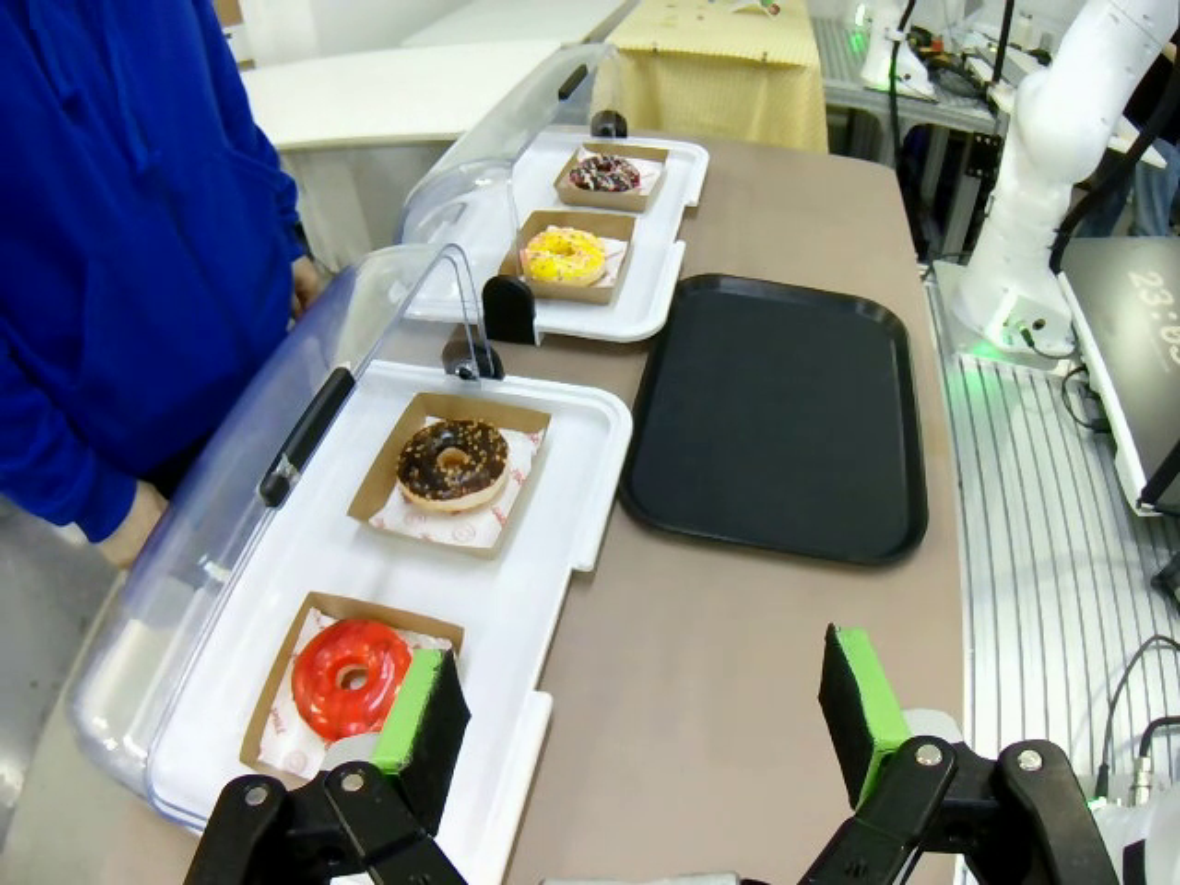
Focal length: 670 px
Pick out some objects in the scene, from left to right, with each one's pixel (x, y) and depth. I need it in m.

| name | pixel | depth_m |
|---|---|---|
| clear plastic lid | [146, 642] | 0.283 |
| brown cardboard box | [338, 607] | 0.461 |
| red glazed donut | [345, 683] | 0.421 |
| brown cardboard box | [378, 483] | 0.534 |
| chocolate donut | [447, 465] | 0.544 |
| clear plastic lid | [467, 200] | 0.561 |
| white tray | [507, 609] | 0.485 |
| yellow donut | [566, 257] | 0.719 |
| chocolate donut | [596, 172] | 0.839 |
| brown cardboard box | [616, 225] | 0.785 |
| brown cardboard box | [625, 201] | 0.819 |
| white tray | [638, 308] | 0.695 |
| yellow tablecloth | [681, 67] | 1.605 |
| black plastic tray | [771, 415] | 0.604 |

